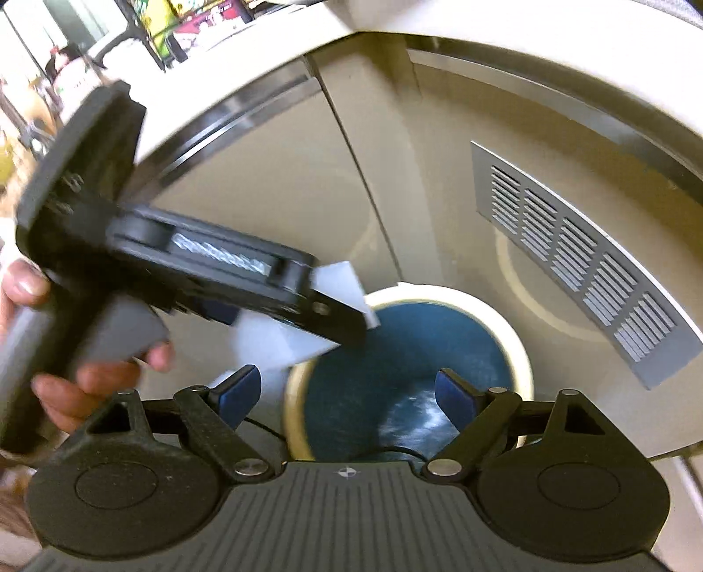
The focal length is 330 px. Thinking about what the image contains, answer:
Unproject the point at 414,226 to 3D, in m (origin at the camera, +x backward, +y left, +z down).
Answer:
(-0.435, -0.089, -0.092)

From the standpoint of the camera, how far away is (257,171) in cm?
28.9

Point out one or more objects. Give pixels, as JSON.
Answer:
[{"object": "thin black cable", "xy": [404, 449]}]

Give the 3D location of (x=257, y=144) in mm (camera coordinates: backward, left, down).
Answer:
(-269, 84, -137)

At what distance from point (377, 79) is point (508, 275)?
0.24m

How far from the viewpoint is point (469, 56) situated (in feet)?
0.53

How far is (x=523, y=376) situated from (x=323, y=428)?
0.907 feet

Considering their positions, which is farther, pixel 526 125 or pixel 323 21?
pixel 323 21

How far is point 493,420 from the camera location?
0.242 ft

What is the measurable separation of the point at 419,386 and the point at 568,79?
21.64 inches

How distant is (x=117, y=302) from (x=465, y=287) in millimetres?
443

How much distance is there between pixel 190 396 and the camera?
0.277 feet

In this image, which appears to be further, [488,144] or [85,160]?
[488,144]

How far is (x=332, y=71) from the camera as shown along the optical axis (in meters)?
0.25

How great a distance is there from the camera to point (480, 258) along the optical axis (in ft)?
1.18

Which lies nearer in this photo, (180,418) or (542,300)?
(180,418)

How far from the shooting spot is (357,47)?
236mm

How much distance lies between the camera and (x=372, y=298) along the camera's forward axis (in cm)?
43.3
